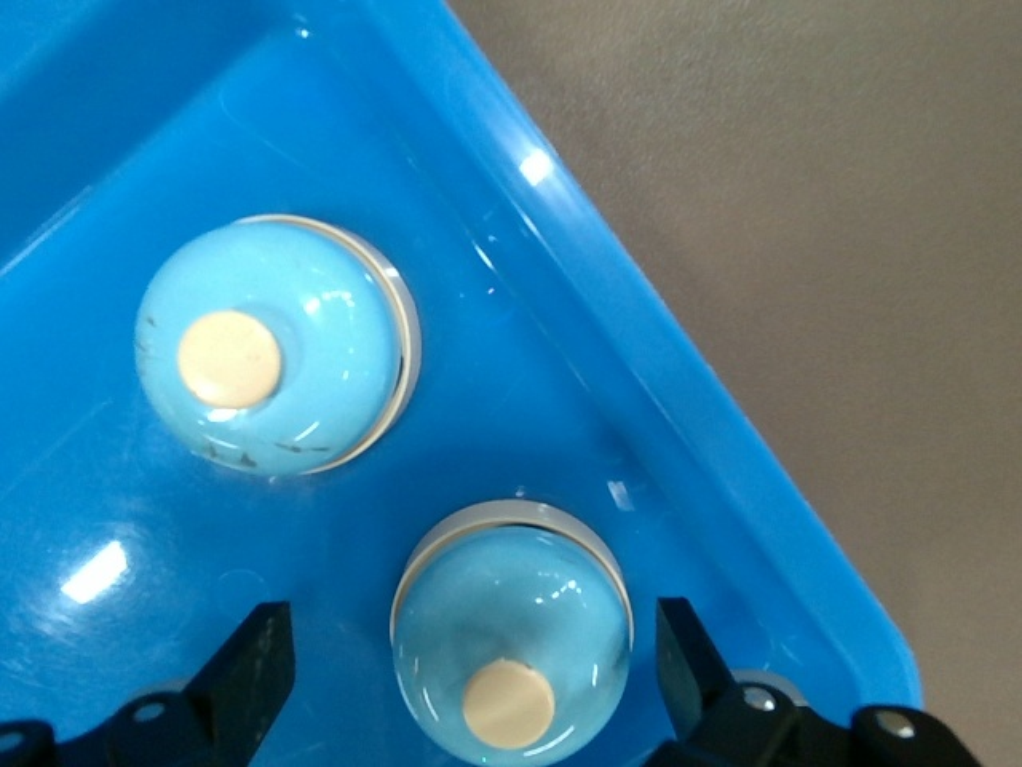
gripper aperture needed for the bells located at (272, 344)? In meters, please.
about 0.063 m
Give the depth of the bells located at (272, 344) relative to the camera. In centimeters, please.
about 12.5 cm
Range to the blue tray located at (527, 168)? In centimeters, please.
about 13.0 cm
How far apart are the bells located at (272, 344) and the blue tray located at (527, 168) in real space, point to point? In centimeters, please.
about 6.4 cm
